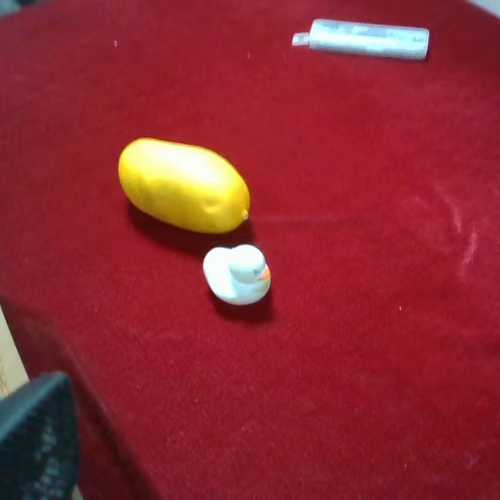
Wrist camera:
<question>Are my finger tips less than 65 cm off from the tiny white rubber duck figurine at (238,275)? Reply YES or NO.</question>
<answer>YES</answer>
